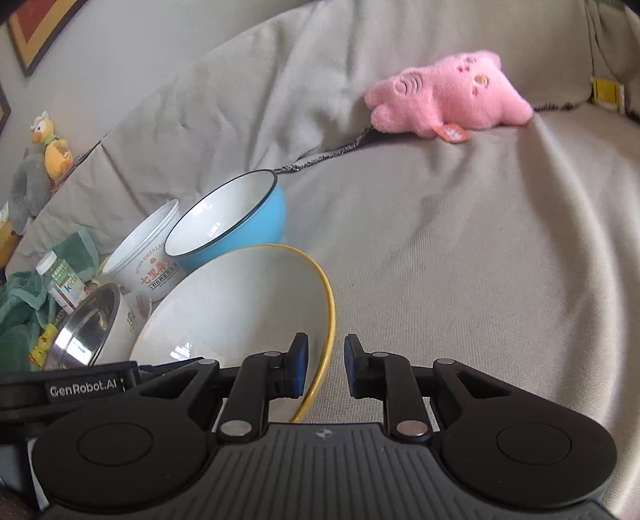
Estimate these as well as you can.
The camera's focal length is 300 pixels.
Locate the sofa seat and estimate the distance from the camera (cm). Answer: x=480, y=260, 19.7 cm
